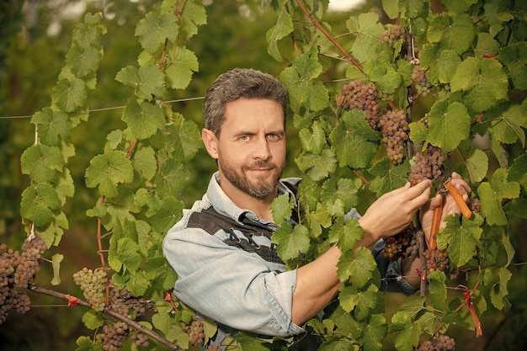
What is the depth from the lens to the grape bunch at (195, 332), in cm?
244.7
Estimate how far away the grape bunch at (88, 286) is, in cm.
253.7
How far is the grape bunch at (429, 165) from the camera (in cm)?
215.6
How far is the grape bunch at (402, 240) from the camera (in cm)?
226.6
